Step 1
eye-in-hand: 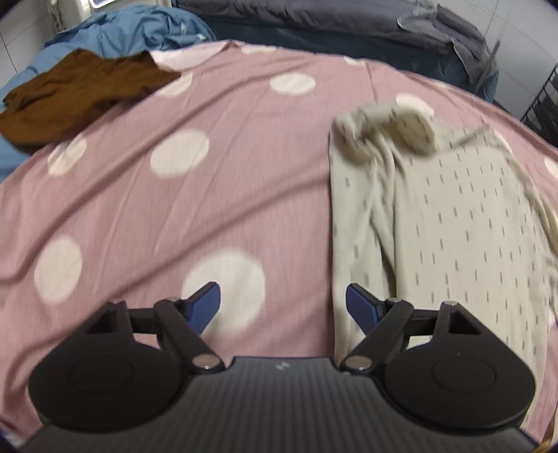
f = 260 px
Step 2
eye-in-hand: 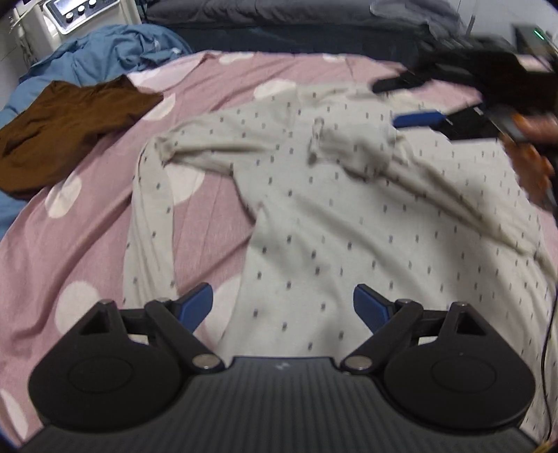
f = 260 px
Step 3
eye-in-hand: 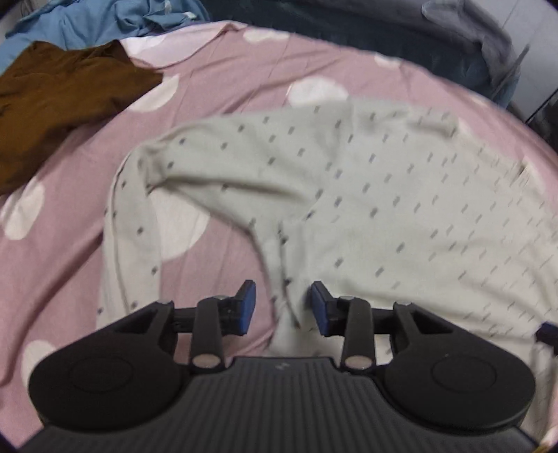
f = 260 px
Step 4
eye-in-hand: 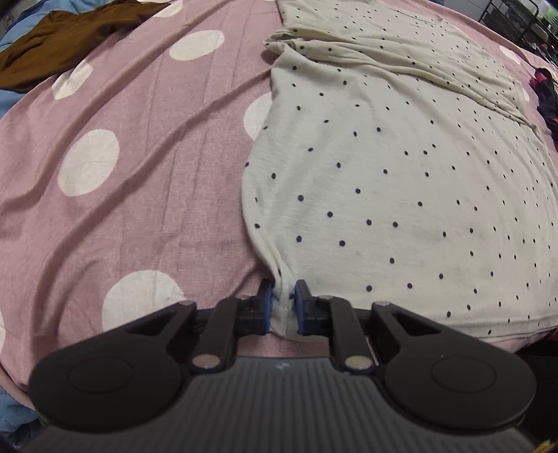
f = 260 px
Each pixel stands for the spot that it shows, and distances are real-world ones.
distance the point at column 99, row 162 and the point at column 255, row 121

Close to 149 mm.

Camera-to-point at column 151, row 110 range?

It's 213 mm away.

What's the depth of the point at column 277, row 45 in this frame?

Roughly 232 mm from the viewpoint.

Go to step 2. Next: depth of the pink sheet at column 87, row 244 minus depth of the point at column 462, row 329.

Something like 164 mm.

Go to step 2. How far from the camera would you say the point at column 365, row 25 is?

619 mm from the camera.

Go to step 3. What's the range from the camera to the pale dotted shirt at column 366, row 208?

I'd say 213 mm.

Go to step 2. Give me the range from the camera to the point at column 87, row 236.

It's 238 mm away.

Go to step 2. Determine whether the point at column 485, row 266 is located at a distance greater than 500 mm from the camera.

No

